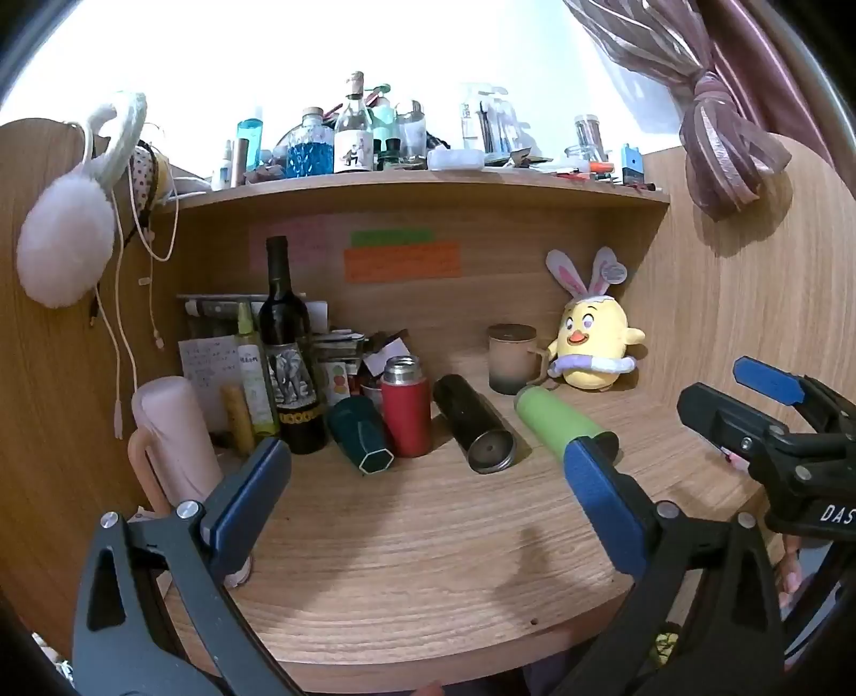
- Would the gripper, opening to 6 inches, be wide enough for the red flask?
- Yes
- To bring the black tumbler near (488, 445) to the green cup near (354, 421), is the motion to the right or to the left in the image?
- Left
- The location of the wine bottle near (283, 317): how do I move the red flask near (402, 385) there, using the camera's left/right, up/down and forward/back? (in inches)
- Left by 5.9 inches, up by 3.2 inches, back by 0.3 inches
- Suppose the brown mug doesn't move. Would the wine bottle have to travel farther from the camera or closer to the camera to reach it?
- Farther
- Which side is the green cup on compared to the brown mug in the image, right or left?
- Left
